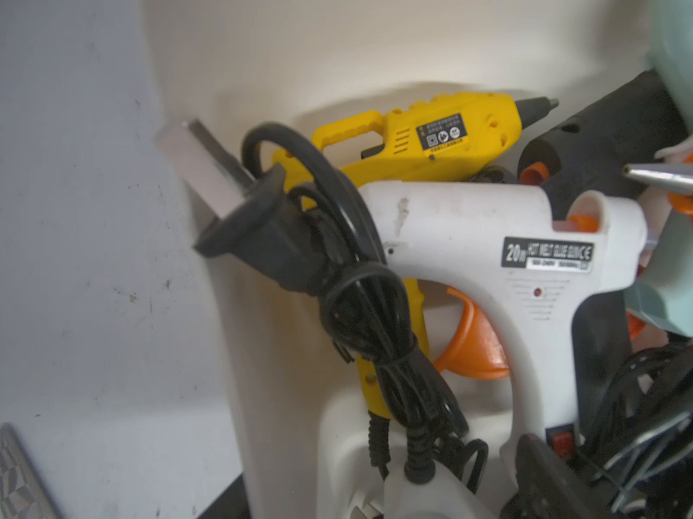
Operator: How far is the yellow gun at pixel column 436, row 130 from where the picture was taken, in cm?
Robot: 10.8 centimeters
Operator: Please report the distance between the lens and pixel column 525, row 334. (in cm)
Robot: 8.4 centimeters
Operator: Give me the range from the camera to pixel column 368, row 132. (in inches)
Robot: 4.6 inches
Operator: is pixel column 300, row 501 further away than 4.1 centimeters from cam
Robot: Yep
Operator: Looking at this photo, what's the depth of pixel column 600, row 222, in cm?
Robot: 7.5 centimeters
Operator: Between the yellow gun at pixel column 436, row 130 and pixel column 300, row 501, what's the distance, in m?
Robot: 0.136 meters
